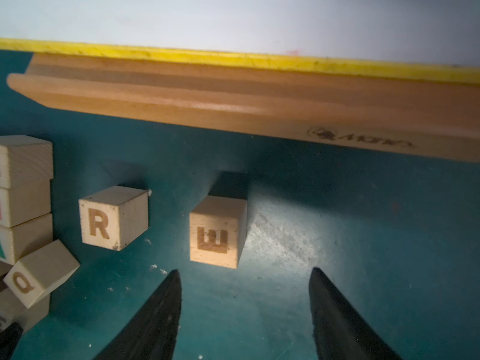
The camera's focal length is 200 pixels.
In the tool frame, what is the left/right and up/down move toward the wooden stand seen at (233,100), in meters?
left 0.003; up 0.078

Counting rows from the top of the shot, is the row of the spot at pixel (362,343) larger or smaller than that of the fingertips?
larger

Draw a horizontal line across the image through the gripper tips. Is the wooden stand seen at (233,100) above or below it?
above

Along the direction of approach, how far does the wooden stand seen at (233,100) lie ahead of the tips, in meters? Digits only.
0.012

